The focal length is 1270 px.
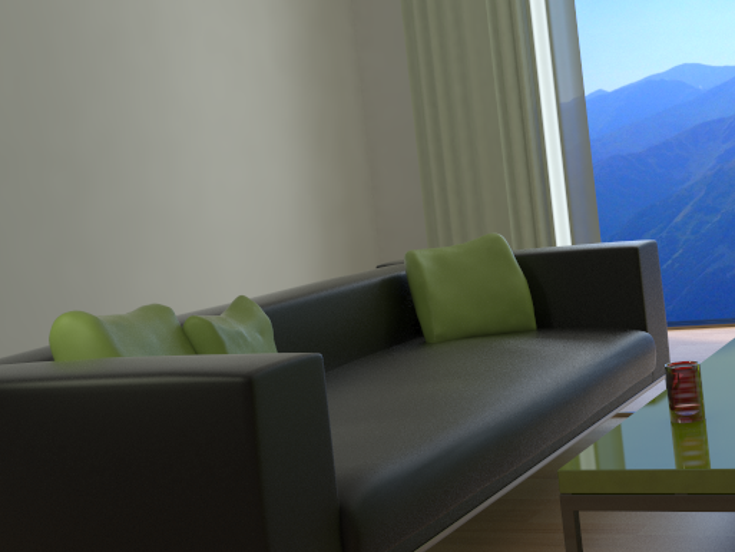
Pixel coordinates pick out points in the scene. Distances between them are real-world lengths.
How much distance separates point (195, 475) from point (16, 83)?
3053 mm

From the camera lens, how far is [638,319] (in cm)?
424

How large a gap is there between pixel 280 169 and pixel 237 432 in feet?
14.3

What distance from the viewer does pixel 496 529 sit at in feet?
10.9

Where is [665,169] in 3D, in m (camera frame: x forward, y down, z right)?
(12.31, -1.04, 2.94)

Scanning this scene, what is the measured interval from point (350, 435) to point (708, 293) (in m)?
10.1

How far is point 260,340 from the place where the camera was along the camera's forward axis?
3325mm

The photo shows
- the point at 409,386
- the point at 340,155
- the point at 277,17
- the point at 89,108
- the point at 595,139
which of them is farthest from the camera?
the point at 595,139

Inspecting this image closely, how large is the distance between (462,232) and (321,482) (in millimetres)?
4665

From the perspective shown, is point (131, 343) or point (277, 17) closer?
point (131, 343)

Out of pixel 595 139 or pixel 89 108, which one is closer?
pixel 89 108

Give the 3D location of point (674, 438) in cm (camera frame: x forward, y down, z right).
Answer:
(254, 33, 62)

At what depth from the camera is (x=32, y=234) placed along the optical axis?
496 cm

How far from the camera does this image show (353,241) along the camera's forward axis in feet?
23.3

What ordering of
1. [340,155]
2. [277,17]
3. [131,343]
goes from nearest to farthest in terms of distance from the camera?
[131,343]
[277,17]
[340,155]

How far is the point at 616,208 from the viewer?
12.4 m

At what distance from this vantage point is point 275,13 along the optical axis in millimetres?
6540

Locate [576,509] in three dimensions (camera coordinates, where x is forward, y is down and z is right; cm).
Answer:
(239, 44, 39)

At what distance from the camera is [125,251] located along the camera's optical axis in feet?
17.8

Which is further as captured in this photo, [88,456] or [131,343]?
[131,343]

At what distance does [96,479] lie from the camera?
237 centimetres

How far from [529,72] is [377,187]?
1172mm

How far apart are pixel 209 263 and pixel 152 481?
12.0 feet
